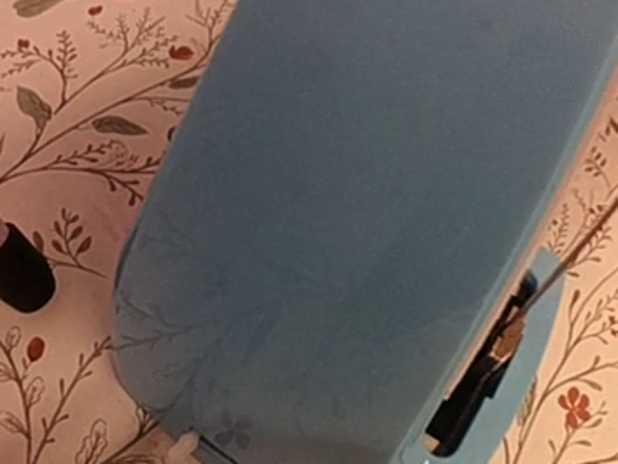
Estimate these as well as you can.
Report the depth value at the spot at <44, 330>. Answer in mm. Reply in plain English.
Roughly 180mm from the viewpoint.

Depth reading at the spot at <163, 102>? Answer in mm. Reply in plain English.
Roughly 245mm from the viewpoint.

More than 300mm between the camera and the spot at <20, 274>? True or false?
False

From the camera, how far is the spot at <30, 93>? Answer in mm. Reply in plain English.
It's 234mm away.

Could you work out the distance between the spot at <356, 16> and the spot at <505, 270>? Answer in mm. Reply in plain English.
approx 41mm

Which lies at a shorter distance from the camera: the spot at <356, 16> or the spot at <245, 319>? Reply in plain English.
the spot at <356, 16>

